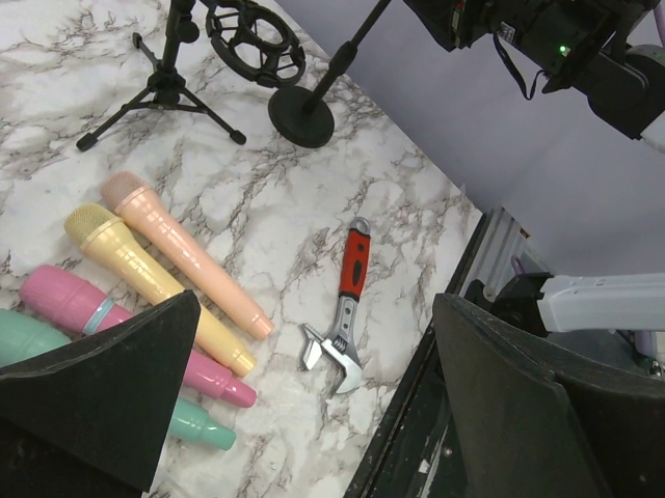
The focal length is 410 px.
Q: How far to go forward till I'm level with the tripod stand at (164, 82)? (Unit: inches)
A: 14.4 in.
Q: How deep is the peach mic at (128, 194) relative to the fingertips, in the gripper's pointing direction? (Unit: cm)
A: 22.7 cm.
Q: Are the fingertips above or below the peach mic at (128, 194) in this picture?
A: Below.
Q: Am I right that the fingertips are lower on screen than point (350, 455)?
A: No.
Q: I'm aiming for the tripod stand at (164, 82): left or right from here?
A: Left.
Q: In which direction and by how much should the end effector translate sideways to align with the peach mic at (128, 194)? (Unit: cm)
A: Left by 20.3 cm.
